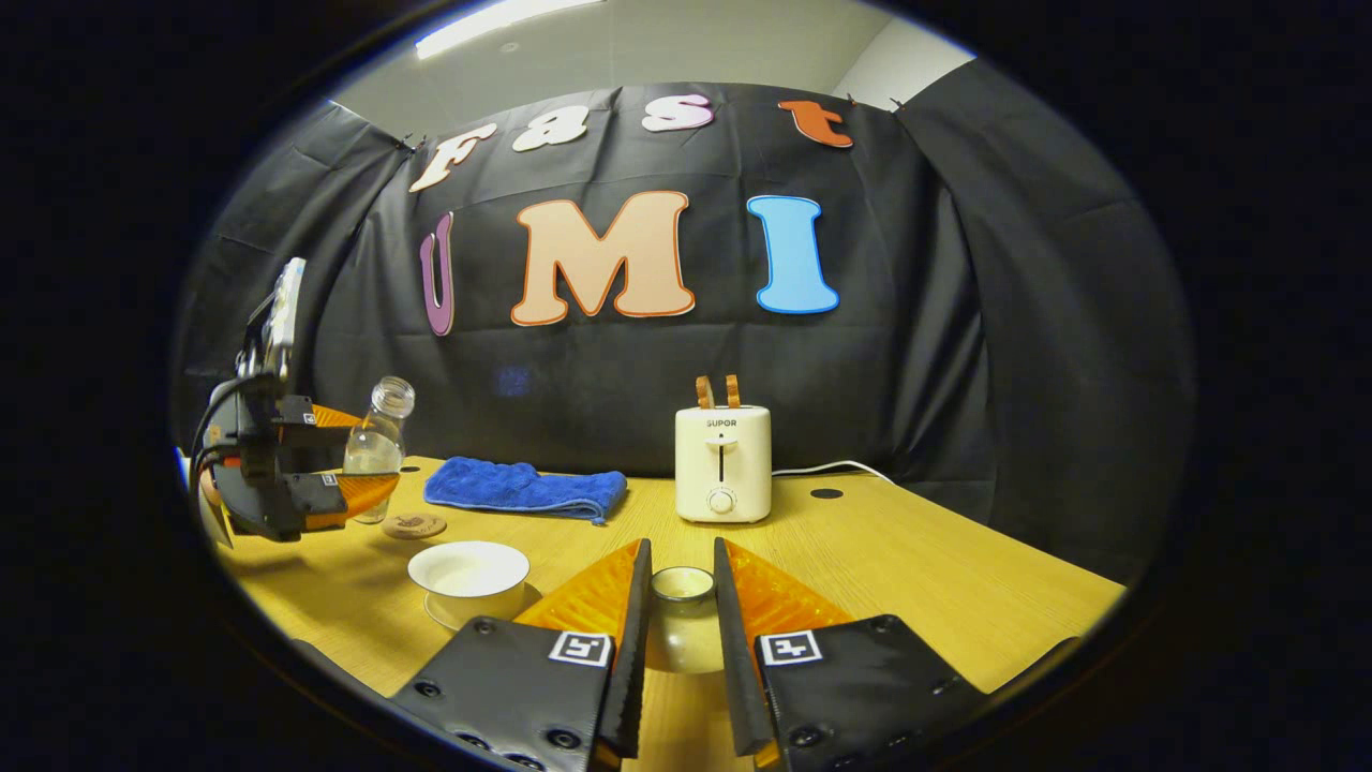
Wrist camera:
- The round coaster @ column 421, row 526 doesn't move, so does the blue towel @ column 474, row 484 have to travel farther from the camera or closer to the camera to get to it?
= closer
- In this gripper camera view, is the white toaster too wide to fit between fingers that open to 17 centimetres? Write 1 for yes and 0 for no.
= 0
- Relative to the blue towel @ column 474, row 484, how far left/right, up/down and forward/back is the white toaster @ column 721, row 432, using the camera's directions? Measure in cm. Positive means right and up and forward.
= 40.3, 11.8, -6.0
